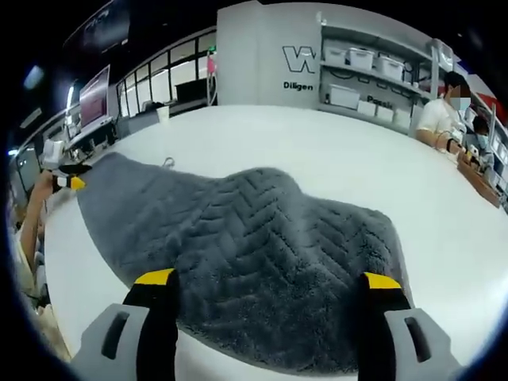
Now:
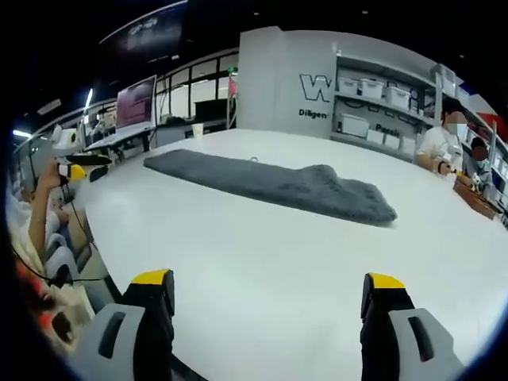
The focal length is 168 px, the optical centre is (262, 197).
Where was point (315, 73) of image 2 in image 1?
[299, 44]
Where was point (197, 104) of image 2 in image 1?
[177, 87]
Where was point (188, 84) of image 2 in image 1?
[168, 68]
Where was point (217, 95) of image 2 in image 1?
[198, 75]
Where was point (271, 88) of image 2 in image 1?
[253, 63]
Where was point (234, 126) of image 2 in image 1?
[215, 104]
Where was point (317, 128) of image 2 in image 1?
[303, 100]
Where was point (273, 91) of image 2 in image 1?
[254, 66]
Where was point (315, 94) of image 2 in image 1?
[300, 65]
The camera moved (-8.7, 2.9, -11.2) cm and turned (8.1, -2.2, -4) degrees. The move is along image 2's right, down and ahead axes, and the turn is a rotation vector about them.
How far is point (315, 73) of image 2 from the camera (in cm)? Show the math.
Same point in image 1: (299, 44)
Lens distortion: too large to triangulate
Depth ≈ 206.9 cm
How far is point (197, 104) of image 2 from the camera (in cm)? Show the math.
Same point in image 1: (177, 87)
Lens distortion: too large to triangulate
Depth ≈ 346.9 cm
